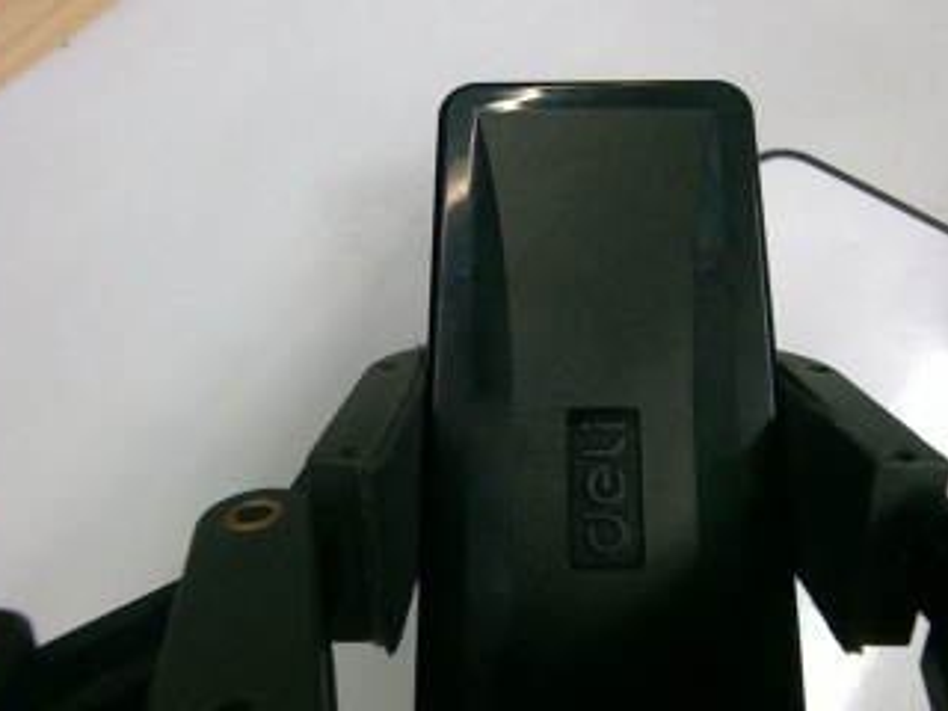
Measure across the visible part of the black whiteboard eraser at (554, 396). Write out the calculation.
True size ≈ 4.3 cm
Opposite edges: (431, 396), (771, 396)
Size in the image = 771 - 431 = 340 px
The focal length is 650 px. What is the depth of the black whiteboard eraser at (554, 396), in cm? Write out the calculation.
Distance from the camera = focal length × true size / size in the image = 650 × 4.3 / 340 = 8.2 cm
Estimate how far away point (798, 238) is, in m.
0.222
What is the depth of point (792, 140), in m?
0.243
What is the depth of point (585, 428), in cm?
7.9
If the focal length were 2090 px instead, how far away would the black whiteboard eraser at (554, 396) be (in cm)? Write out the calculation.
Distance from the camera = focal length × true size / size in the image = 2090 × 4.3 / 340 = 26.4 cm
